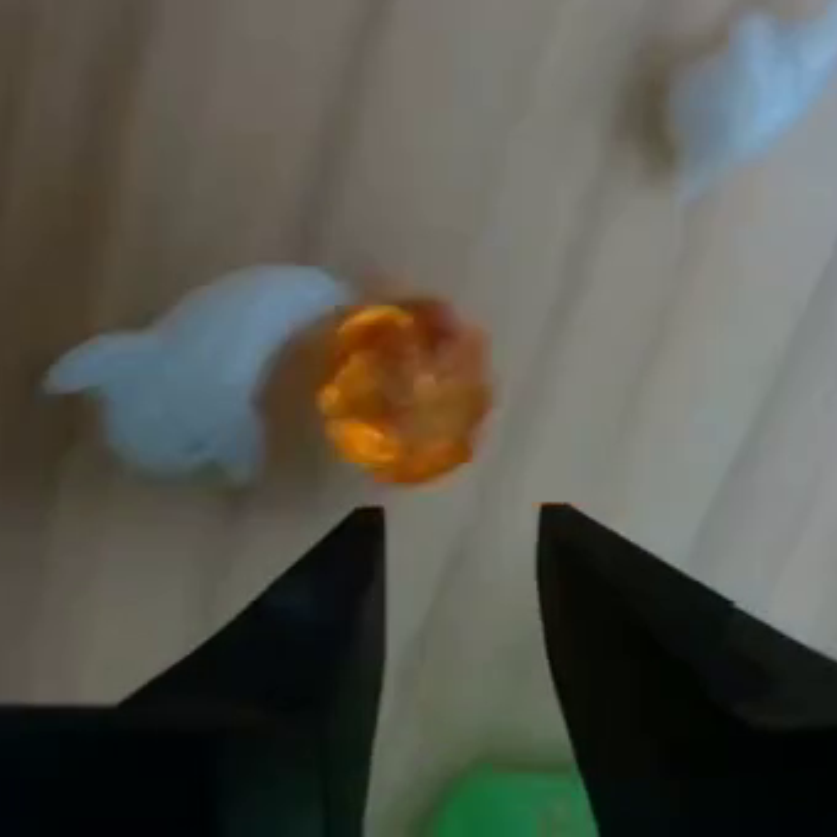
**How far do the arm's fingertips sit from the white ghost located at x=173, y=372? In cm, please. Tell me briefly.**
Something like 4.4 centimetres.

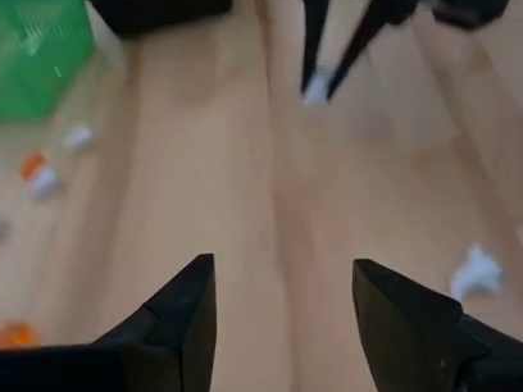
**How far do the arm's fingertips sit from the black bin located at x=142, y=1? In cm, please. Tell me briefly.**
Something like 39.5 centimetres.

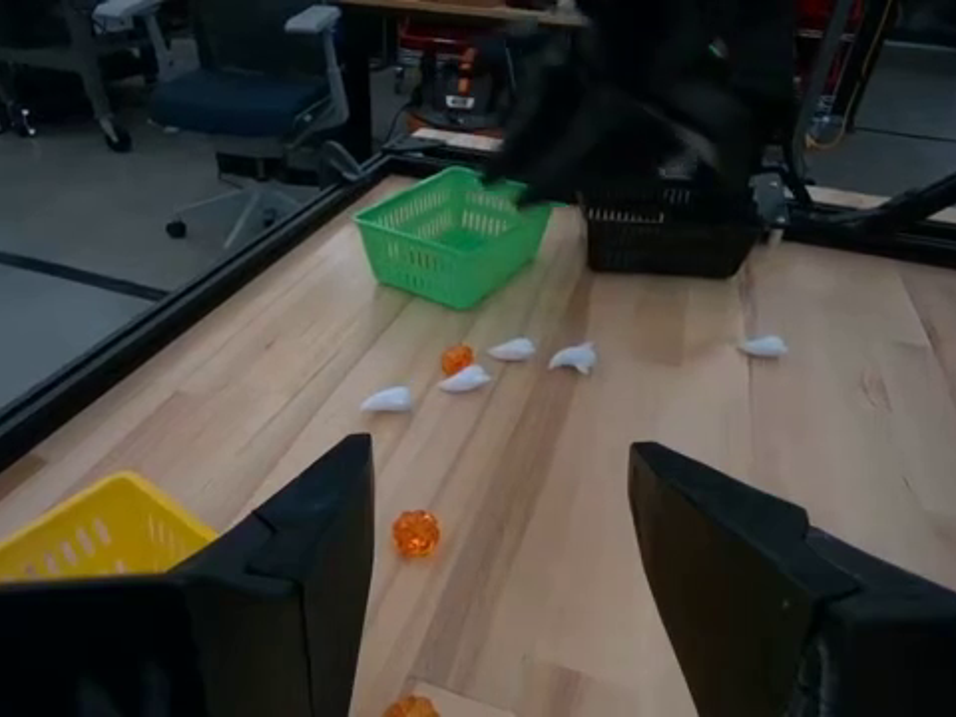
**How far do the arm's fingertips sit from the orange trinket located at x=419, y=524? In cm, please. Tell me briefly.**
Something like 21.8 centimetres.

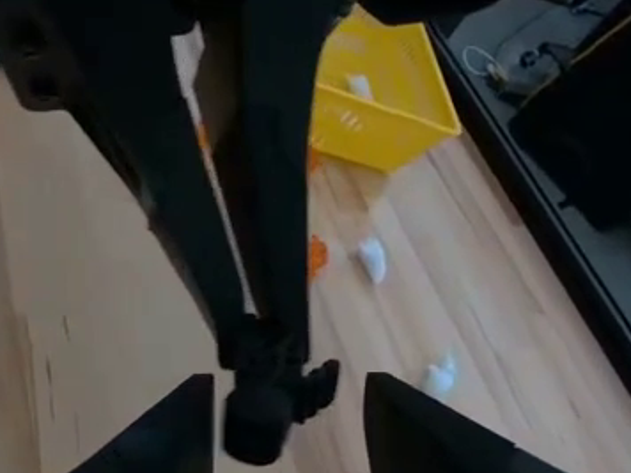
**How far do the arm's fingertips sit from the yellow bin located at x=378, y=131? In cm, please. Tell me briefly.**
Something like 30.0 centimetres.

